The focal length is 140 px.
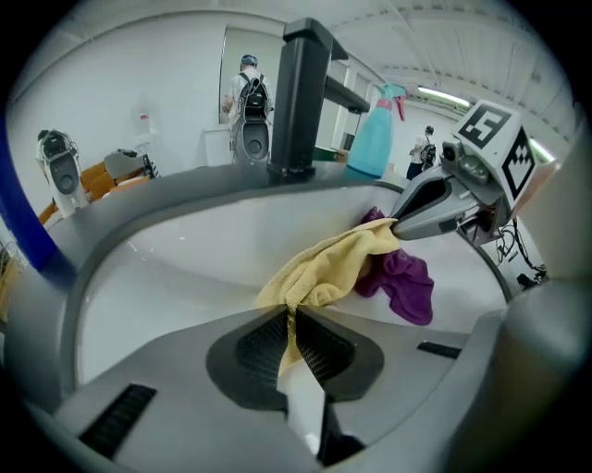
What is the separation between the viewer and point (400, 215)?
15.9 cm

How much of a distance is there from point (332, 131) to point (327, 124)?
0.260 m

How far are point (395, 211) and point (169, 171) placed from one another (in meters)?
2.962

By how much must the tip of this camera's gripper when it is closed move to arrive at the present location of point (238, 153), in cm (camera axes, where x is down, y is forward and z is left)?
(-111.9, 145.9, 72.6)

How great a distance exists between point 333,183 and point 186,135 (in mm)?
2718

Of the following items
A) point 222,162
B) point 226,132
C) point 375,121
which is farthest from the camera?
point 222,162

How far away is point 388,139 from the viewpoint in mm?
210

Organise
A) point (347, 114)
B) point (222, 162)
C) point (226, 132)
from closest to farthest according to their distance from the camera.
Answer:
point (226, 132), point (222, 162), point (347, 114)

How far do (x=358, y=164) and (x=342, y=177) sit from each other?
93 mm

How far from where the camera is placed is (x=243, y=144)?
4.528ft

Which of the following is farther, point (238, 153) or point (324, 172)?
point (238, 153)

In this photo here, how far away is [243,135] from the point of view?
4.246 ft

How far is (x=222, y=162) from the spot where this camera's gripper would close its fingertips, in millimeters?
2275

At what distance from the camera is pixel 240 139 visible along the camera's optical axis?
1388mm

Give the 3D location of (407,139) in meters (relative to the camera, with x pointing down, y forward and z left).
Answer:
(-3.089, 3.182, -3.596)

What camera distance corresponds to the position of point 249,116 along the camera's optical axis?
1198 mm

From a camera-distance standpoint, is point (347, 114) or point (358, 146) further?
point (347, 114)

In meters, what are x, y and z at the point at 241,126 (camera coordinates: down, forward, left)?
(-1.226, 1.253, 0.578)

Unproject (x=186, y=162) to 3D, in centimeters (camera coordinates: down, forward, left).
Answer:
(-126.7, 185.2, 182.4)

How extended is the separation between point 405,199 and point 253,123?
1.733 meters

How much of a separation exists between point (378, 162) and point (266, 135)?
1.633 metres

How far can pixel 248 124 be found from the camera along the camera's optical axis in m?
1.236

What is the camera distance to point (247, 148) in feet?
4.677

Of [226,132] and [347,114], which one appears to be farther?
[347,114]

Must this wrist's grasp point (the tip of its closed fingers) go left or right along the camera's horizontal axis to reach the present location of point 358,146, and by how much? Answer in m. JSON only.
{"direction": "right", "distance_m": 0.122}

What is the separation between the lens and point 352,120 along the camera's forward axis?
2.985m
